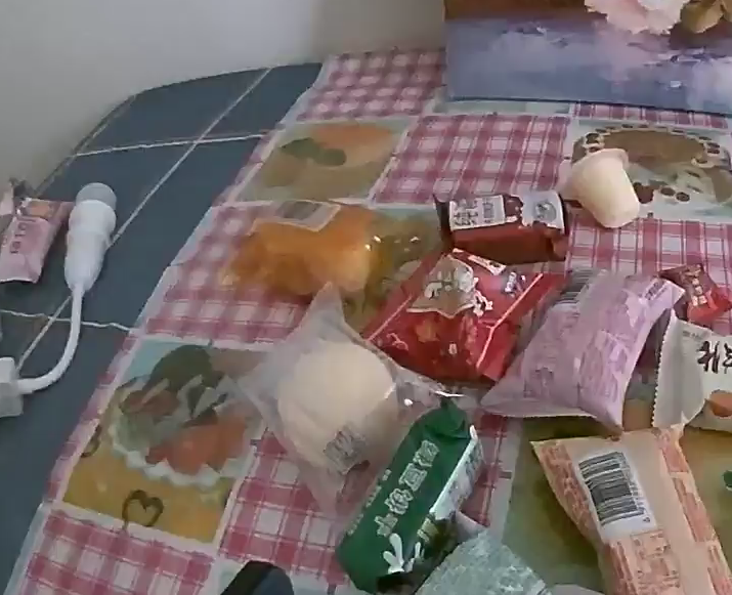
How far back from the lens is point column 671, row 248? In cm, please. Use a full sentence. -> In camera coordinates, point column 671, row 248 has a depth of 34.1 cm.
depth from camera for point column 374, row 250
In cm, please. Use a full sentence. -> Point column 374, row 250 sits 34.5 cm from the camera.
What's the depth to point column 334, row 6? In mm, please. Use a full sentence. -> Point column 334, row 6 appears at a camera distance of 617 mm.
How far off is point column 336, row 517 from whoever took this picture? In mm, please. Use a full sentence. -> Point column 336, row 517 is at a depth of 272 mm.
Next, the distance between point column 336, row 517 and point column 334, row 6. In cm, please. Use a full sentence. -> Point column 334, row 6 lies at a distance from point column 336, row 517 of about 53.0 cm.
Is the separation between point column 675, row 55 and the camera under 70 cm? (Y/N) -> Y.
